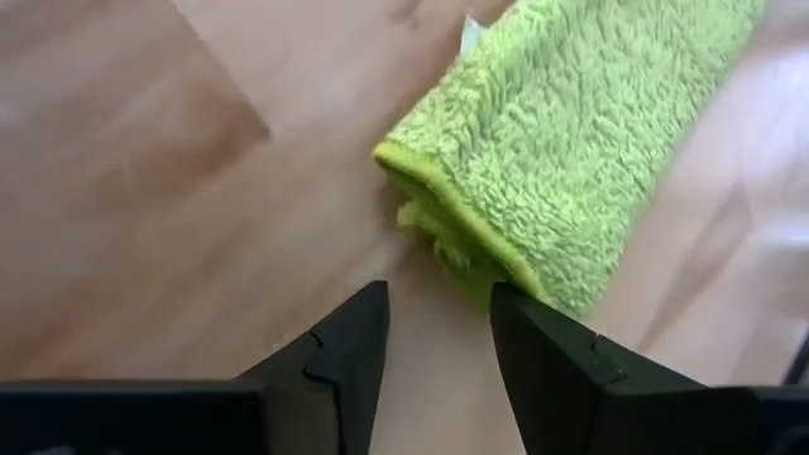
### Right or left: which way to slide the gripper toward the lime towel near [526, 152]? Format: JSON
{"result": "right"}

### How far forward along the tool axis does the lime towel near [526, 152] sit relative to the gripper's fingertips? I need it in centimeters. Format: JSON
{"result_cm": 1.4}

